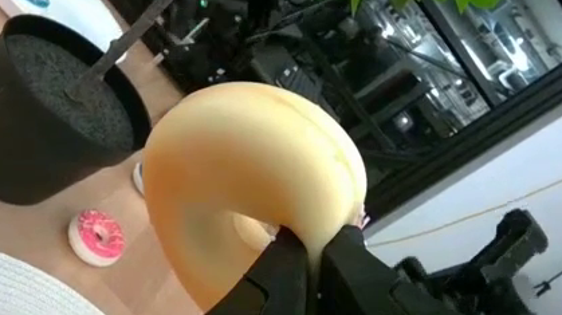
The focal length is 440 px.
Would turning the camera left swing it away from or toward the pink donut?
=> toward
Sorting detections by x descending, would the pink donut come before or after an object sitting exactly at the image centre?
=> after
